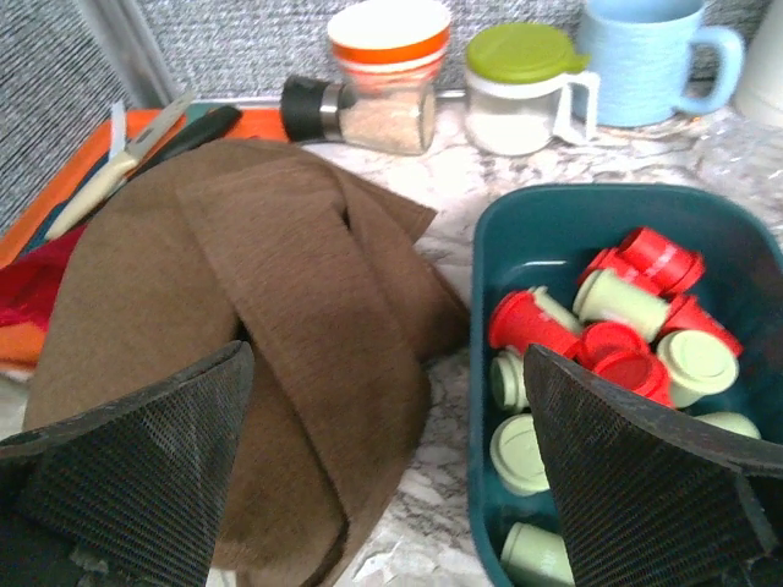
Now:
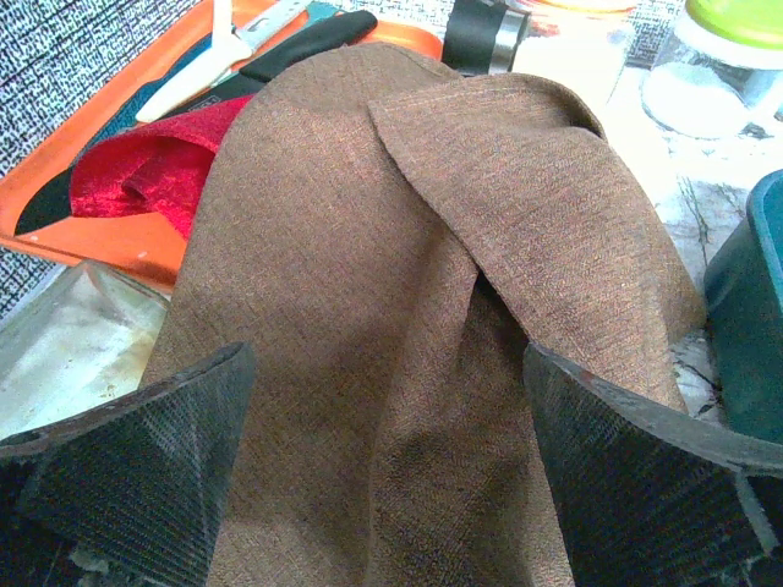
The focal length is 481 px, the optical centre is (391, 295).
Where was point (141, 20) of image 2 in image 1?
[46, 155]
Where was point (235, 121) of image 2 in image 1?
[80, 237]
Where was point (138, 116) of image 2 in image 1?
[48, 235]
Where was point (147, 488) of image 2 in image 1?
on the gripper
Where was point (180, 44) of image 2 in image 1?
[84, 165]
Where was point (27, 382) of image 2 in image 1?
out of view
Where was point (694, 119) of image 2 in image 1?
[502, 141]
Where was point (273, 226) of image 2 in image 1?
[107, 312]
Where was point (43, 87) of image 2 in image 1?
out of view
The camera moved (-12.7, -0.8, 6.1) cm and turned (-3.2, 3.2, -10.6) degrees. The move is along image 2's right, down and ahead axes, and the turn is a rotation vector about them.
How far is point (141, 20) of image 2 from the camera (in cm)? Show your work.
Same point in image 1: (46, 155)
Lens distortion: small
Corrected for the turn = (46, 155) rotated by (3.2, -3.2, 10.6) degrees = (32, 51)
Shift in x = 32 - 141 = -109 px
Pixels from centre = 32 - 391 = -359 px
Depth = (focal length × move right - pixels from centre × move ahead) / shift = (481 × (-12.7) - (-359) × 6.1) / (-109) = (-6108.7 - (-2189.9)) / (-109) = -3918.8 / (-109) = 36.0 cm
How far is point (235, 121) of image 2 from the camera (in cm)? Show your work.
Same point in image 1: (80, 237)
Lens distortion: small
Corrected for the turn = (80, 237) rotated by (3.2, -3.2, 10.6) degrees = (56, 145)
Shift in x = 56 - 235 = -179 px
Pixels from centre = 56 - 391 = -335 px
Depth = (focal length × move right - pixels from centre × move ahead) / shift = (481 × (-12.7) - (-335) × 6.1) / (-179) = (-6108.7 - (-2043.5)) / (-179) = -4065.2 / (-179) = 22.7 cm
